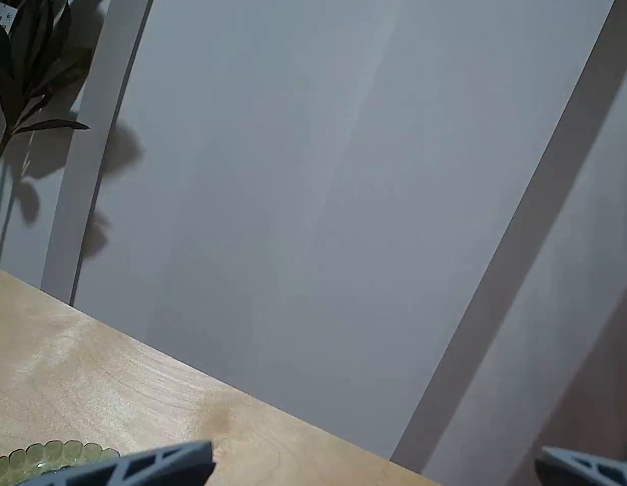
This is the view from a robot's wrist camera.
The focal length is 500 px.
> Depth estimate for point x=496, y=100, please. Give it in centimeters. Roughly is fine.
~132 cm.
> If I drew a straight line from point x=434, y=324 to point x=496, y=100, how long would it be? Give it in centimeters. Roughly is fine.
~66 cm.
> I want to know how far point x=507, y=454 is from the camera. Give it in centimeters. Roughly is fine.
~165 cm.
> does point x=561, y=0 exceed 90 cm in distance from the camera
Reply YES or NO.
YES.
